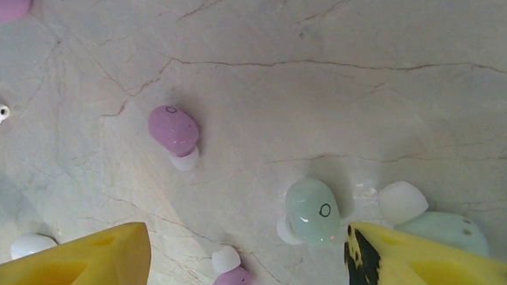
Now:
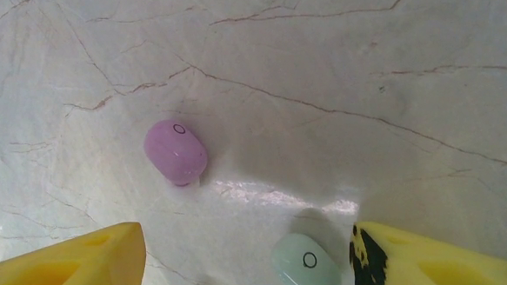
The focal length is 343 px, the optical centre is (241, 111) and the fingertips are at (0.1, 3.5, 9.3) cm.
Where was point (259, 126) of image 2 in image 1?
[228, 92]
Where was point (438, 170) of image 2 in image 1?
[362, 90]
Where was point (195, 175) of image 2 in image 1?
[190, 144]
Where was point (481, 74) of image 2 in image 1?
[365, 0]
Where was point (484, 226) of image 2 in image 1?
[411, 129]
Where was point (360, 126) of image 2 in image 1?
[296, 70]
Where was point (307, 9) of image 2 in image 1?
out of view
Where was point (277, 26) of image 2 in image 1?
[218, 9]
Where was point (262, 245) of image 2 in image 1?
[258, 195]
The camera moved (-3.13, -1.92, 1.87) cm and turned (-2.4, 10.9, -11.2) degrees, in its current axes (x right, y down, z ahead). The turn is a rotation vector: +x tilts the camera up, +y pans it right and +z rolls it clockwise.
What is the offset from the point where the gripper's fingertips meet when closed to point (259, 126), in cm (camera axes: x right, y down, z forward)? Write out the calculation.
Same point in image 1: (228, 92)
Lens distortion: small
Corrected for the turn = (228, 92) rotated by (2.4, -10.9, 11.2) degrees = (167, 68)
Parallax in x = 167 - 259 = -92 px
Pixels from centre = 167 - 241 = -74 px
Depth = (focal length · move right - pixels from centre · move ahead) / parallax = (343 · (-3.13) - (-74) · 1.87) / (-92) = (-1073.59 - (-138.38)) / (-92) = -935.21 / (-92) = 10.2 cm
Right of the camera = (x - centre x) · depth / focal length = (259 - 241) · 10.2 / 343 = 0.5 cm
Down from the camera = (y - centre y) · depth / focal length = (126 - 111) · 10.2 / 343 = 0.4 cm
Offset = (right, down, depth) - fingertips = (0.5, 0.4, 10.2) - (0.1, 3.5, 9.3) = (0.4, -3.1, 0.9) cm
Between the fingers? no
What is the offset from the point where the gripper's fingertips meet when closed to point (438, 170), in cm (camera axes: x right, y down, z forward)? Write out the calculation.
Same point in image 1: (362, 90)
Lens distortion: small
Corrected for the turn = (362, 90) rotated by (2.4, -10.9, 11.2) degrees = (296, 94)
Parallax in x = 296 - 438 = -142 px
Pixels from centre = 296 - 241 = 55 px
Depth = (focal length · move right - pixels from centre · move ahead) / parallax = (343 · (-3.13) - 55 · 1.87) / (-142) = (-1073.59 - 102.85) / (-142) = -1176.44 / (-142) = 8.3 cm
Right of the camera = (x - centre x) · depth / focal length = (438 - 241) · 8.3 / 343 = 4.8 cm
Down from the camera = (y - centre y) · depth / focal length = (170 - 111) · 8.3 / 343 = 1.4 cm
Offset = (right, down, depth) - fingertips = (4.8, 1.4, 8.3) - (0.1, 3.5, 9.3) = (4.7, -2.1, -1.0) cm
Between the fingers? no
